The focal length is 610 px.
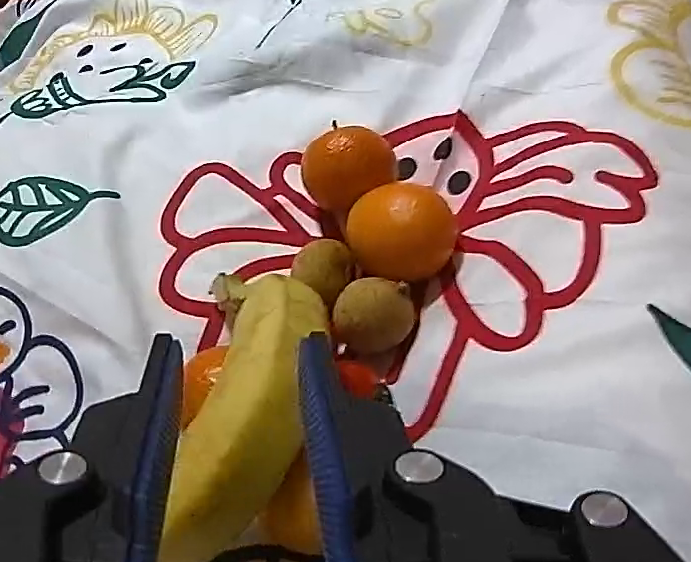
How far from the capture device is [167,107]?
32.3 cm

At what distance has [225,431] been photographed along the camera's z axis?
0.15 m

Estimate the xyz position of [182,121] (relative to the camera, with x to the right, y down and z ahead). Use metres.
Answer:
(-0.086, -0.084, 0.309)

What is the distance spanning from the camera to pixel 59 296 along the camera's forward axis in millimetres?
232

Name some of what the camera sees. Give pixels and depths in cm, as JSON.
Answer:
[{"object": "yellow banana", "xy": [245, 414], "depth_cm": 15.0}]

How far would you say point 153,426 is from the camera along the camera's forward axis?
0.09 m

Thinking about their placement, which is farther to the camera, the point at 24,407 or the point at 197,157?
the point at 197,157

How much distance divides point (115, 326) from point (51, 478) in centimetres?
15.5

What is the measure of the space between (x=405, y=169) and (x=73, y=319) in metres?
0.15

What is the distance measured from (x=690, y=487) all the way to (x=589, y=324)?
0.06m

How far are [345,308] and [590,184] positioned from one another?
0.338ft

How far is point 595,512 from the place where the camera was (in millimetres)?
78

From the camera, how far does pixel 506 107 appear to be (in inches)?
10.26

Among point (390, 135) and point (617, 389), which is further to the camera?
point (390, 135)

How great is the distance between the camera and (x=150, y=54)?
53.6 cm

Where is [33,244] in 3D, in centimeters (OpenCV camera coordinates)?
(-13.8, -1.4, 24.7)

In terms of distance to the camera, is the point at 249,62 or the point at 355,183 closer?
the point at 355,183

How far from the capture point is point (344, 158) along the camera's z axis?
0.24 metres
